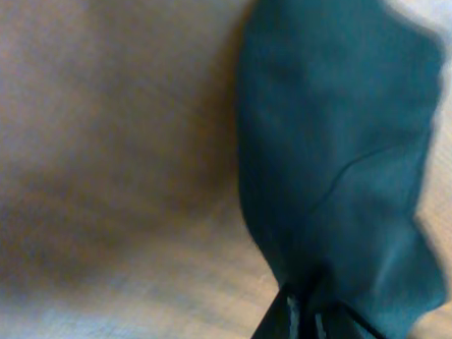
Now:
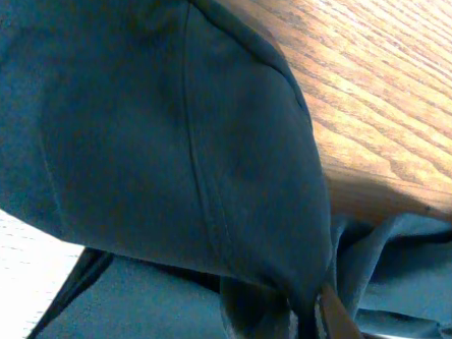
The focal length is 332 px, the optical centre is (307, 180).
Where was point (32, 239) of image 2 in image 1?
out of view
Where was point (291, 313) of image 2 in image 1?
on the gripper
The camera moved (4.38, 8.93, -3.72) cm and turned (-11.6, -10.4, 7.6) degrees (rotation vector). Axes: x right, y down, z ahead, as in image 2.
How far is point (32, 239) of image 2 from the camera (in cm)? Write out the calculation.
Same point in image 1: out of view, so can't triangulate
Estimated depth ≈ 15.2 cm
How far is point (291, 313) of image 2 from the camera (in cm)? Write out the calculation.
Same point in image 1: it moves with the camera, so can't triangulate
Estimated depth ≈ 7.3 cm
